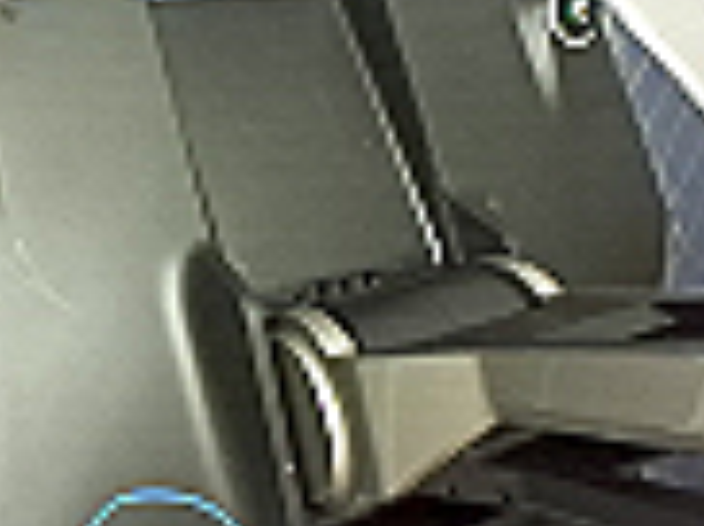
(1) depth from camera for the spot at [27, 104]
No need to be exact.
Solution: 412 mm
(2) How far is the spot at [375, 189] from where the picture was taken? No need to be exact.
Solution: 549 mm
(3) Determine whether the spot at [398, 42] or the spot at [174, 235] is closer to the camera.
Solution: the spot at [174, 235]
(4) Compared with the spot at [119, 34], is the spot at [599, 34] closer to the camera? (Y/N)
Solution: N
